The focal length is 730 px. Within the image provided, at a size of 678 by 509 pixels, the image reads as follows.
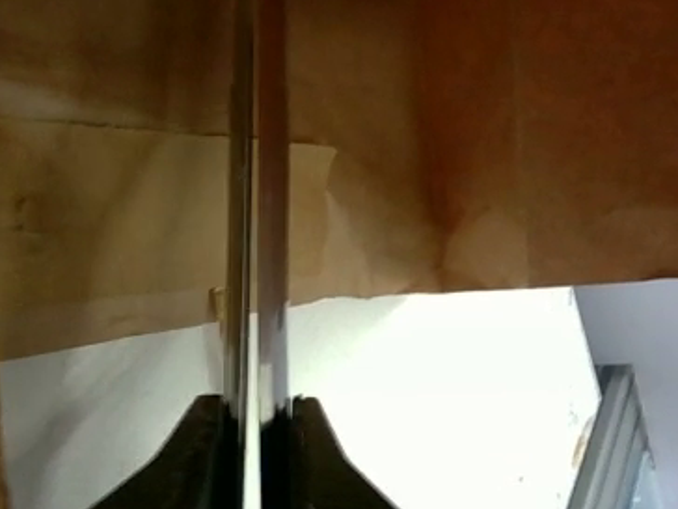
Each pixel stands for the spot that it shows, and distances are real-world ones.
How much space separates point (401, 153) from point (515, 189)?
0.134 feet

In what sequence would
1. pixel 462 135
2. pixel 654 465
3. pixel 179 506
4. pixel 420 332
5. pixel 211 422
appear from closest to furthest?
pixel 179 506 < pixel 211 422 < pixel 462 135 < pixel 420 332 < pixel 654 465

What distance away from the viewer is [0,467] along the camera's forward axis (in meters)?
0.143

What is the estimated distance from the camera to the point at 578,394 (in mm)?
451

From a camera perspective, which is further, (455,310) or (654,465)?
(654,465)

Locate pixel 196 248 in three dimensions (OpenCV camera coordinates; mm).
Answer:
(-37, -1, 188)

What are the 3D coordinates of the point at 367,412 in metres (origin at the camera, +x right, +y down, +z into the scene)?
(0.010, 0.056, 0.255)

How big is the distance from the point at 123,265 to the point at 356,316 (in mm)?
104

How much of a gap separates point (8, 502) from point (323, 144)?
13.4 cm

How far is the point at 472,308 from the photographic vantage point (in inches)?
13.01

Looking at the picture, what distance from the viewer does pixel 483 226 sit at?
0.795 feet

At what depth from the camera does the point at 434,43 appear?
248mm

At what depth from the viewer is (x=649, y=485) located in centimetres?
55.4

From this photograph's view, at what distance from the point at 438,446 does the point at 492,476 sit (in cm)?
5.8

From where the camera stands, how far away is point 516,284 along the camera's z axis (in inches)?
9.25

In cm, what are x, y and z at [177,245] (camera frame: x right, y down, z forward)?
(-4.1, -0.2, 18.3)

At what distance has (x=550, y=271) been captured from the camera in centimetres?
22.6

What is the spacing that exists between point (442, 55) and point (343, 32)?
36 mm

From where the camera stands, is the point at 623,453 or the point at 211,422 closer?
the point at 211,422

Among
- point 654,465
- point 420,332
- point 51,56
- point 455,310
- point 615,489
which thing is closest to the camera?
point 51,56

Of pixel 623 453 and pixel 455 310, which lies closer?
pixel 455 310

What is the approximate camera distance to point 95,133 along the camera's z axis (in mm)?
163

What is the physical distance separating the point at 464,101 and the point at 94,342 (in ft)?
0.472
